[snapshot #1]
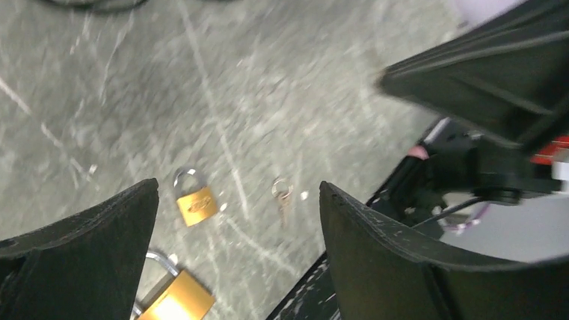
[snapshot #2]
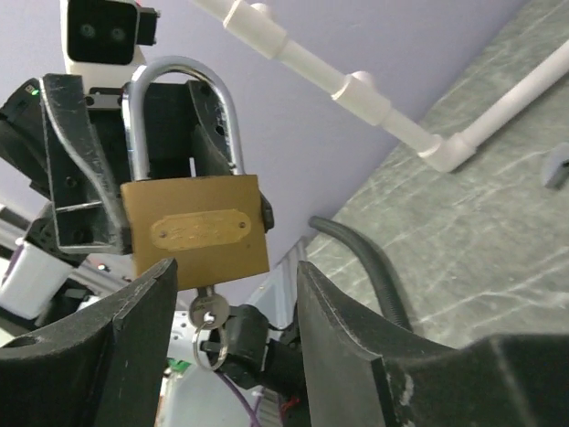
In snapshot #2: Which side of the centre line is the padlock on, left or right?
left
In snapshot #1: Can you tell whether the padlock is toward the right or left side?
left
